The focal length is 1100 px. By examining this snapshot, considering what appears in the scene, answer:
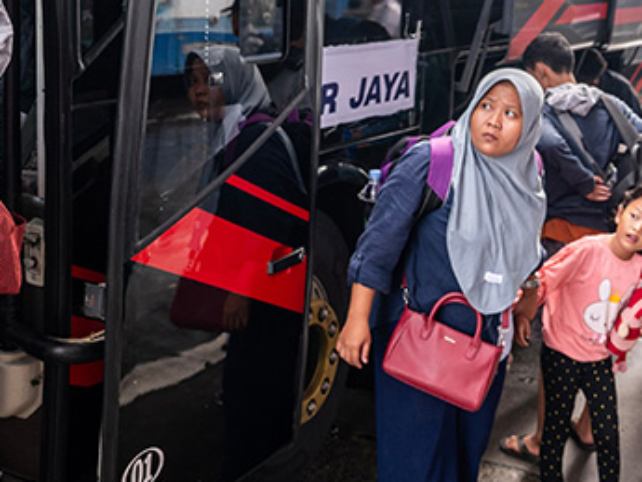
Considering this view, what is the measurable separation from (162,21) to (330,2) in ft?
4.15

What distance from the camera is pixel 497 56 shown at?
5.19m

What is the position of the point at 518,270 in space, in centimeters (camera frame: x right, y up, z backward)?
(58, -8, -325)

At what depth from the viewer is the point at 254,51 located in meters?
3.11

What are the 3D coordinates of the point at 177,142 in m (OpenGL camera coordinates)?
(-0.37, 0.26, -2.84)

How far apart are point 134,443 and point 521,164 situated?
1362 mm

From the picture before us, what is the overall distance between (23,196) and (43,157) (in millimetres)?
158

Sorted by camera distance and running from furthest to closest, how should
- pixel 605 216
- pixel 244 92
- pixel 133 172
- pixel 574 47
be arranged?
pixel 574 47
pixel 605 216
pixel 244 92
pixel 133 172

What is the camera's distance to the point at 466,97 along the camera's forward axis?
16.1 ft

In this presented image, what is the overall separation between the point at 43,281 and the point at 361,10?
71.0 inches

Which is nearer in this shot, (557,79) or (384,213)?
(384,213)

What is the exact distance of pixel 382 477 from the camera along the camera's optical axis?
347 cm

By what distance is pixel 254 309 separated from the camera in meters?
3.26

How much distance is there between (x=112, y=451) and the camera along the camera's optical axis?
2.63 m

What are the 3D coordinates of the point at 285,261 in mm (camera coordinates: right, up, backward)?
(-109, -59, -3357)

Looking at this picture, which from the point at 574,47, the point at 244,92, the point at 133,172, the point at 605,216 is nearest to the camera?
the point at 133,172

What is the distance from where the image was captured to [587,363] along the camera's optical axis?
3852mm

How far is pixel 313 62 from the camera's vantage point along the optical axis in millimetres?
3339

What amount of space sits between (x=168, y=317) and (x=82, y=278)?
25 centimetres

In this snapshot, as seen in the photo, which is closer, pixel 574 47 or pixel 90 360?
pixel 90 360

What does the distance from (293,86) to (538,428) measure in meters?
1.99

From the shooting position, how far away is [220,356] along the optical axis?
316cm

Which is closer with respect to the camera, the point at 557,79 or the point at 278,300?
the point at 278,300
